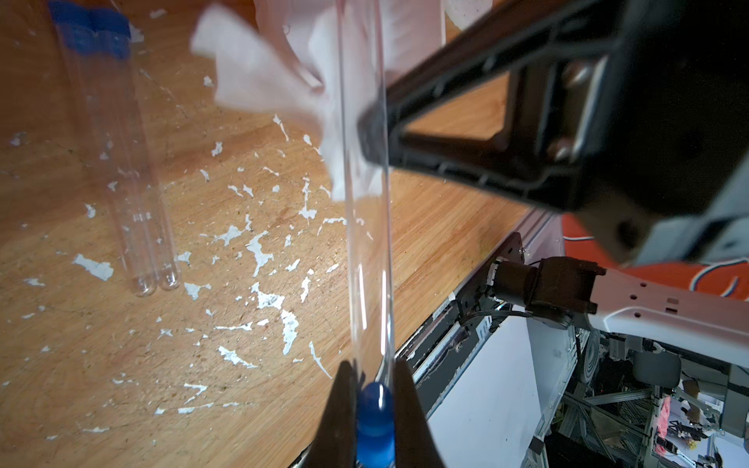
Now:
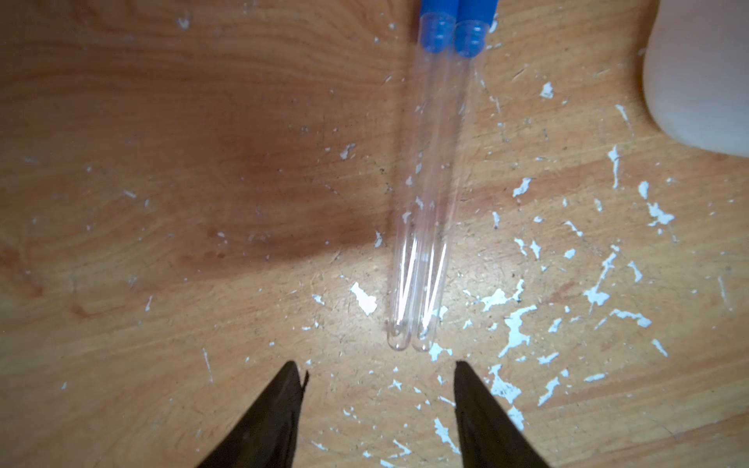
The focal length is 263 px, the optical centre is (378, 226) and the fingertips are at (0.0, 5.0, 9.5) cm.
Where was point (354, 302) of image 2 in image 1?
[83, 273]
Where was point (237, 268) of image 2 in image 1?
out of view
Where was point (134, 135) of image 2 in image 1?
out of view
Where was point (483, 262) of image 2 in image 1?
[208, 208]
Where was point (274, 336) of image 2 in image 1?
out of view
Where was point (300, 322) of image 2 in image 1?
[18, 312]
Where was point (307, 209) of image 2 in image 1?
out of view
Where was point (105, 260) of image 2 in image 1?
out of view
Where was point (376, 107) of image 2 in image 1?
[40, 99]
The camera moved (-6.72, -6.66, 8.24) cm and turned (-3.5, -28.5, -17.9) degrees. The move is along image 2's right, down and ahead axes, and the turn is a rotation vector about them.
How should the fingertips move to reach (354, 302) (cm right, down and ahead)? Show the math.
In image 1: (83, 273)
Lens distortion: small
With the camera's turn undone = (83, 273) rotated by (3.5, 28.5, 17.9) degrees = (284, 196)
Parallax in y = 196 - 302 = -106 px
Pixels from centre = 196 - 226 = -30 px
Depth = (focal length * move down - pixels from centre * move ahead) / parallax = (263 * (-6.66) - (-30) * 8.24) / (-106) = (-1751.58 - (-247.2)) / (-106) = -1504.38 / (-106) = 14.2 cm
Right of the camera ≈ -1.3 cm
Down from the camera ≈ 3.9 cm
From the fingertips = (right, down, depth) - fingertips = (-1.3, 3.9, 14.2) - (0.0, 5.0, 9.5) = (-1.3, -1.1, 4.7) cm
If I closed now, would that point be between the fingertips? no
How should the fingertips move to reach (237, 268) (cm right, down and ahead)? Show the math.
In image 1: out of view, so can't triangulate
Depth by eye ≈ 13.4 cm
Right of the camera = (x - centre x) * depth / focal length = (237 - 378) * 13.4 / 263 = -7.2 cm
Down from the camera = (y - centre y) * depth / focal length = (268 - 226) * 13.4 / 263 = 2.1 cm
From the fingertips = (right, down, depth) - fingertips = (-7.2, 2.1, 13.4) - (0.0, 5.0, 9.5) = (-7.2, -2.9, 3.9) cm
If I closed now, would that point be between the fingertips? no
